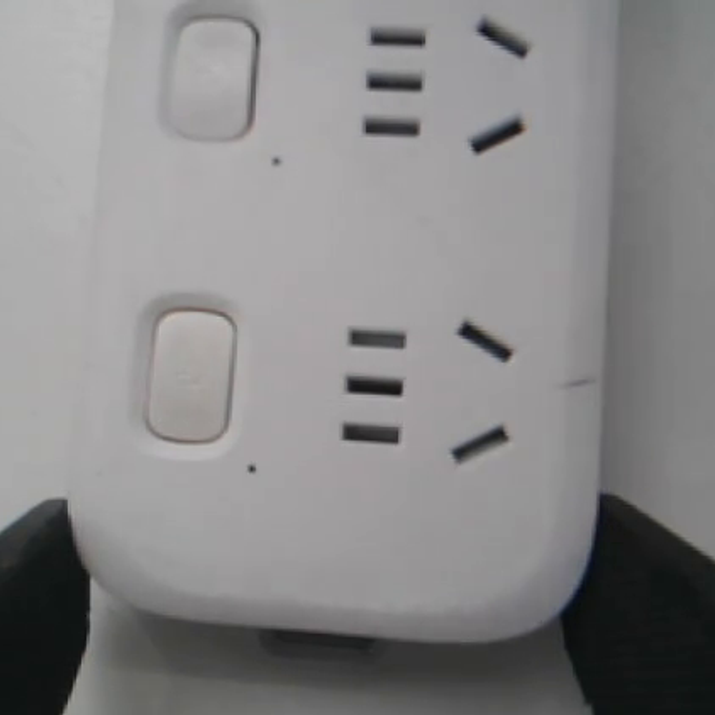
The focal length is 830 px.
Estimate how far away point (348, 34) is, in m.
0.116
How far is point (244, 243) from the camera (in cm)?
11.4
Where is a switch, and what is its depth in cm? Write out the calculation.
Location: (210, 94)
Endpoints: (169, 76), (253, 82)
Span in pixels = √((253 - 169)² + (82 - 76)²) = 84 px
Actual span ≈ 1.2 cm
Depth = focal length × actual span / span in pixels = 830 × 1.2 / 84 = 11.9 cm
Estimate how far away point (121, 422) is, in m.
0.113
